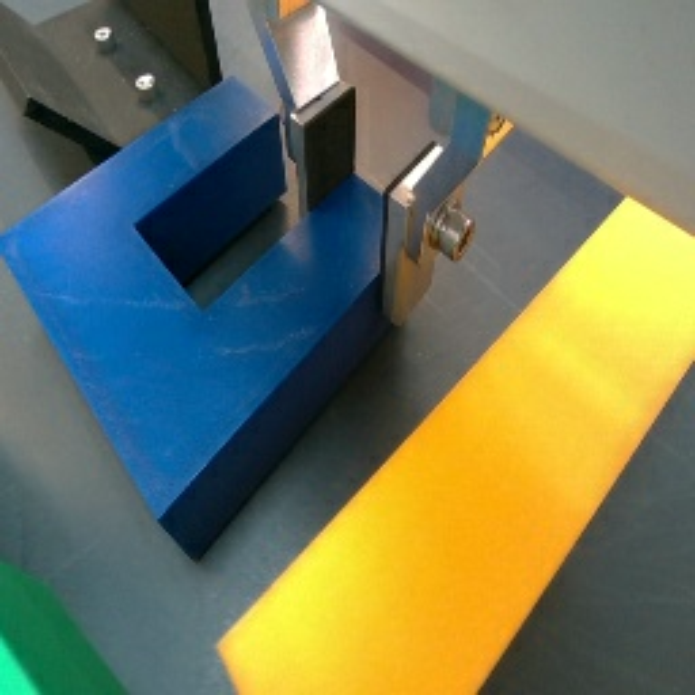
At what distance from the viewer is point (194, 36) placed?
203 millimetres

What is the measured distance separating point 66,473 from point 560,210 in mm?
209

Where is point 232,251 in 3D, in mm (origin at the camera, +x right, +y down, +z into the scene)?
(-47, -31, 185)

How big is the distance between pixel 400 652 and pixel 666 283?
109 mm

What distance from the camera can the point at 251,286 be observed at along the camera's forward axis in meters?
0.144

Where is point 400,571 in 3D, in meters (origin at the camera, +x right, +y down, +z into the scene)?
(0.013, 0.035, 0.089)

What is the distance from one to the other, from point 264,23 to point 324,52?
0.080ft

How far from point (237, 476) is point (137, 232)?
3.07 inches

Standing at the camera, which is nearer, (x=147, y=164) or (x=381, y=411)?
(x=381, y=411)

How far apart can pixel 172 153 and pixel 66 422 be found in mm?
88

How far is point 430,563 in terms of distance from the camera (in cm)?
8.9

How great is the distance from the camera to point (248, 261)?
0.183 m

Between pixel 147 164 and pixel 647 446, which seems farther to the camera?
pixel 147 164

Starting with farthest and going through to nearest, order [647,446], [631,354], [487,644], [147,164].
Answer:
[147,164] → [647,446] → [631,354] → [487,644]

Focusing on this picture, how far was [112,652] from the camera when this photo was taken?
115mm

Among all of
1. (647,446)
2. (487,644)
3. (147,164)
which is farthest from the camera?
(147,164)

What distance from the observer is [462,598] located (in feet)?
0.284

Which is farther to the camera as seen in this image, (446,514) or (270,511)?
(270,511)

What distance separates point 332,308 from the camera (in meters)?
0.140

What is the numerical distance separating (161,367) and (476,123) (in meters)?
0.105

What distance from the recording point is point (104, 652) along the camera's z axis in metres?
0.115

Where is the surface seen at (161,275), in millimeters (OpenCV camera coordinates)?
(-61, -18, 145)

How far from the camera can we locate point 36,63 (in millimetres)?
200
